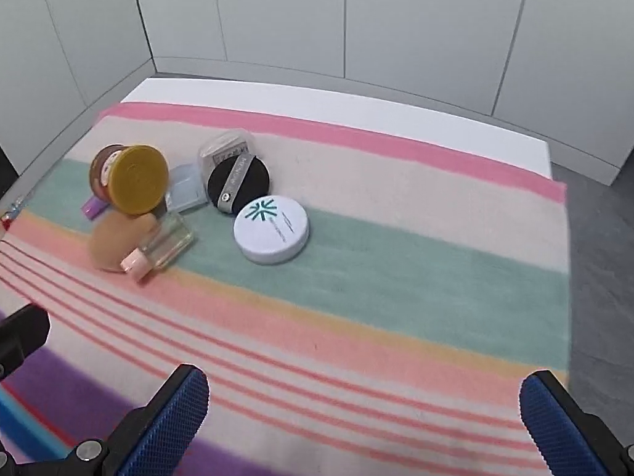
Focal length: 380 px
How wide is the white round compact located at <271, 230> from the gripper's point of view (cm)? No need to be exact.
I'd estimate 6 centimeters.

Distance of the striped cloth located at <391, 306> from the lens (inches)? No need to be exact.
Roughly 10 inches from the viewpoint.

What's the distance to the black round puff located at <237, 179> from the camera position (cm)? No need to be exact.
Estimated at 29 centimeters.

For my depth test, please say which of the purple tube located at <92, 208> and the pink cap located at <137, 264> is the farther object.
The purple tube is deeper.

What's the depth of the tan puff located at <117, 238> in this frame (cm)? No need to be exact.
Somewhere near 26 centimeters.

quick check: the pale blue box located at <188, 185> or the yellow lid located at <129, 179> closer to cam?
That would be the yellow lid.

